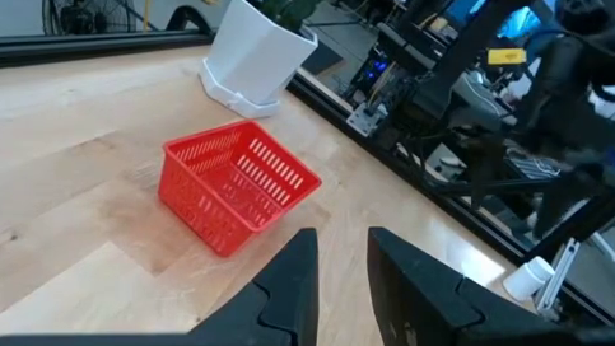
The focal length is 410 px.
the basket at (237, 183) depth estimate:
18.4in
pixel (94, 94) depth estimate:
17.3in
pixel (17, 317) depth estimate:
9.5in
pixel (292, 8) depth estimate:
22.0in
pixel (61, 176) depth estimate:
13.2in
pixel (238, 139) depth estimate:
18.5in
